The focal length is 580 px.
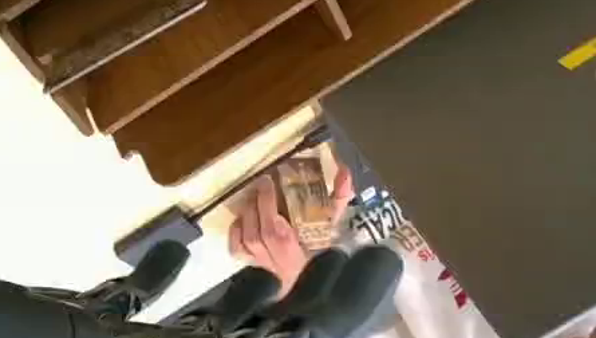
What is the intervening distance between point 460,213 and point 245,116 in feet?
0.581

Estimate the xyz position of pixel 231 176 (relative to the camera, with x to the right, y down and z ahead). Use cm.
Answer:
(-5.9, 0.7, 50.6)

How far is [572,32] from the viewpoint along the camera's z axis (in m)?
0.415

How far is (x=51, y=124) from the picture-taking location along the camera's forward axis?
35.1 centimetres

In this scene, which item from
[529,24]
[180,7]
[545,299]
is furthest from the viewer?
[529,24]

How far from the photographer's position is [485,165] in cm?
37.2

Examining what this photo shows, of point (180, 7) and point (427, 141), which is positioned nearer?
point (180, 7)

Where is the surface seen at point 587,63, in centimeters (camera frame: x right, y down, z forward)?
(18.8, -6.8, 39.4)

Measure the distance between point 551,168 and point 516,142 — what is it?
2.9 centimetres

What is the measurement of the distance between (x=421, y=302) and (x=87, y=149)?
25.48 inches

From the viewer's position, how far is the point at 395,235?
94.0cm

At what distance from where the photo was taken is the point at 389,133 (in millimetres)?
417

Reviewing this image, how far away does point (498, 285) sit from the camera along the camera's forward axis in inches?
12.61

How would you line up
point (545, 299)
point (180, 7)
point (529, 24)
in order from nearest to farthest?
point (180, 7) → point (545, 299) → point (529, 24)

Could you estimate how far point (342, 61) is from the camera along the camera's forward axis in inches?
9.15

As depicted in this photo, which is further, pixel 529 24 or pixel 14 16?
pixel 529 24

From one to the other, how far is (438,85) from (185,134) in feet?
0.814

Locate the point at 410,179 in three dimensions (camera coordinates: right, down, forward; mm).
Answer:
(73, 7, 385)

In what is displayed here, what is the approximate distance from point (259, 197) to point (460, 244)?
229mm

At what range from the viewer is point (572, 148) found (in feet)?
1.175

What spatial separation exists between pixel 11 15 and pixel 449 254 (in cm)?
25.9

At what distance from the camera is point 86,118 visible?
0.211m

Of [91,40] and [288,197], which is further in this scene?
[288,197]
